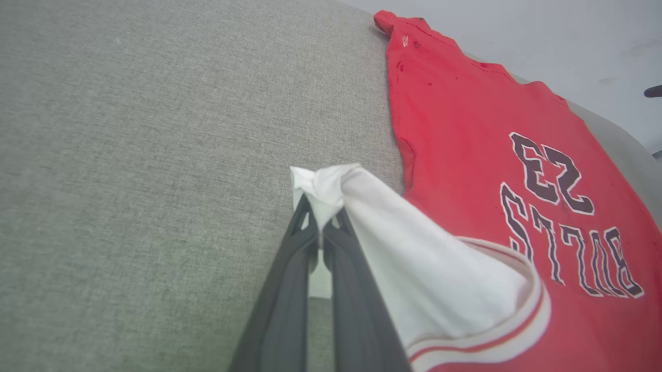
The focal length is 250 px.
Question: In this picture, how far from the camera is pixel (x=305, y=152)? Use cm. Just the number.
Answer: 17.3

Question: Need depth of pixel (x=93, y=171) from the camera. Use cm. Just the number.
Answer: 12.6

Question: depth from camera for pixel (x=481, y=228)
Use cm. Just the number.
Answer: 18.3

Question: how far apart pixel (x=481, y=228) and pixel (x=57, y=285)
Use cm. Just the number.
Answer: 24.3

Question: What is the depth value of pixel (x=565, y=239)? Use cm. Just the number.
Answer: 20.7

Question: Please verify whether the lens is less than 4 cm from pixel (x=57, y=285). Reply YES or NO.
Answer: NO

